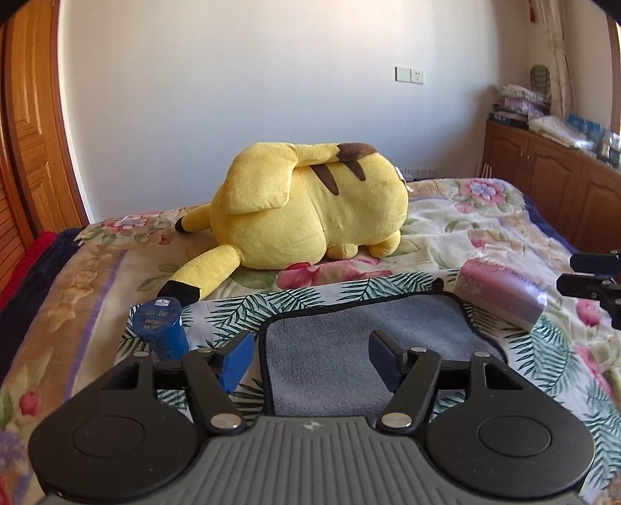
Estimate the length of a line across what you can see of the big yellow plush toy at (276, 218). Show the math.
Physical size ~ 22.7 cm
Opposite edges: (258, 143), (288, 266)
Size in the image = sqrt((288 - 258)**2 + (266 - 143)**2) = 127 px
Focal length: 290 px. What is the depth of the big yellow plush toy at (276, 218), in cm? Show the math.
Distance = focal length * physical size / size in the image = 290 * 22.7 / 127 = 51.8 cm
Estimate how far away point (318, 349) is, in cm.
34.5
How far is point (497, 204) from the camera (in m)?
0.762
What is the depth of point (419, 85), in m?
1.272
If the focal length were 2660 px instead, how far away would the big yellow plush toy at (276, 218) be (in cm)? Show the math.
Distance = focal length * physical size / size in the image = 2660 * 22.7 / 127 = 475.4 cm
